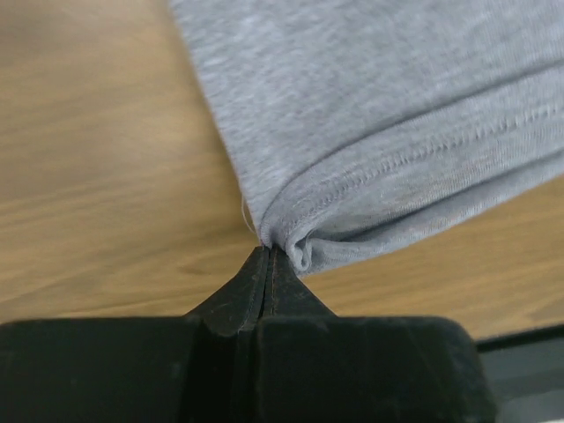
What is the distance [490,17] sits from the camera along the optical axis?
118 millimetres

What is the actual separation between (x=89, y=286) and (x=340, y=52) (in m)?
0.162

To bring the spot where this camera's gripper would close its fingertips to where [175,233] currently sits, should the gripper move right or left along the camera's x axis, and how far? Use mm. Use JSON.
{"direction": "left", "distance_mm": 45}

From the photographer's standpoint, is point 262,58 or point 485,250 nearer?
point 262,58

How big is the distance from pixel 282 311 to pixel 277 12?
0.314 feet

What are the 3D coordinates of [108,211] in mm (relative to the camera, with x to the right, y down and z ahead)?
(-78, -2, 153)

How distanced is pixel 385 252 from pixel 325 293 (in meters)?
0.045

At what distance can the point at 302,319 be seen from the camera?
0.114 feet

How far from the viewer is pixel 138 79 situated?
0.124m

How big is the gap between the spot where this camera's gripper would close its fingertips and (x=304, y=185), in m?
0.033

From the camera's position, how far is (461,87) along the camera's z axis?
0.429ft

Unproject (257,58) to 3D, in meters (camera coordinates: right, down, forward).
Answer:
(-0.009, -0.056, 0.121)

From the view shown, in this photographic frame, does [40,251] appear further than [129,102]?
Yes

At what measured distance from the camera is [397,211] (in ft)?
0.511

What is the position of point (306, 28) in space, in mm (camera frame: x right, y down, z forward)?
(7, -64, 117)

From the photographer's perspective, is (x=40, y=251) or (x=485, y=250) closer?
(x=40, y=251)

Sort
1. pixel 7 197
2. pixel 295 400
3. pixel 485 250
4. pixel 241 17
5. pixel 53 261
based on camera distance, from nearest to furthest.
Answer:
pixel 295 400
pixel 241 17
pixel 7 197
pixel 53 261
pixel 485 250

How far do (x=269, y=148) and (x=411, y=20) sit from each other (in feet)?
0.222

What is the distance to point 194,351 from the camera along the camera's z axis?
0.121 ft

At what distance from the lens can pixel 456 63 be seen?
12.6 centimetres

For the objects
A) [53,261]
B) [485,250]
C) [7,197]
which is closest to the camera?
[7,197]

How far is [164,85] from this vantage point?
4.95 inches

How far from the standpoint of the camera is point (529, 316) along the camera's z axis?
0.224 meters

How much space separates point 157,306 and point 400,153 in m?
0.147

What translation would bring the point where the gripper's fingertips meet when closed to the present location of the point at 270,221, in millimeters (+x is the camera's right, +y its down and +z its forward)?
(0, -14, 0)

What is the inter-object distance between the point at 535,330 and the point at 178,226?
243 mm

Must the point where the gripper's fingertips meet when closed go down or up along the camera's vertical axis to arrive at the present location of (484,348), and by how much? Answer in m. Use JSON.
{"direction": "down", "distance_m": 0.076}
